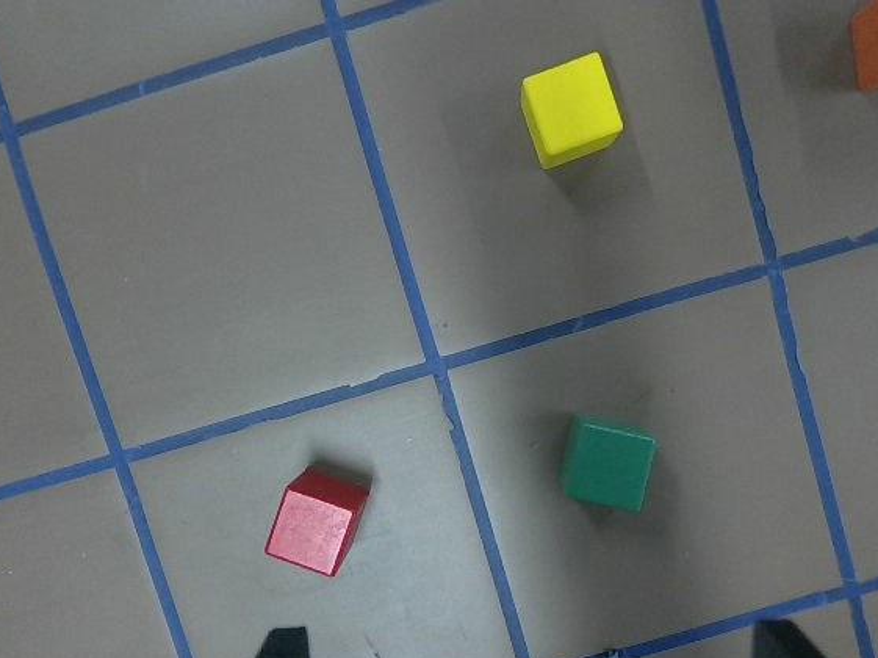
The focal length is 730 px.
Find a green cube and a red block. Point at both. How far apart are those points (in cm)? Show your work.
Green cube: at (609, 458), depth ≈ 45.7 cm
Red block: at (320, 509), depth ≈ 46.6 cm
Gap in the image plane ≈ 18.7 cm
Depth gap = 46.6 - 45.7 = 0.9 cm
Distance = sqrt(gap in the image plane^2 + depth gap^2) = sqrt(18.7^2 + 0.9^2) = 18.7 cm
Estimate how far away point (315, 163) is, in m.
0.496
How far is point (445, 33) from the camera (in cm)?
48.6
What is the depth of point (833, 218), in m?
0.491
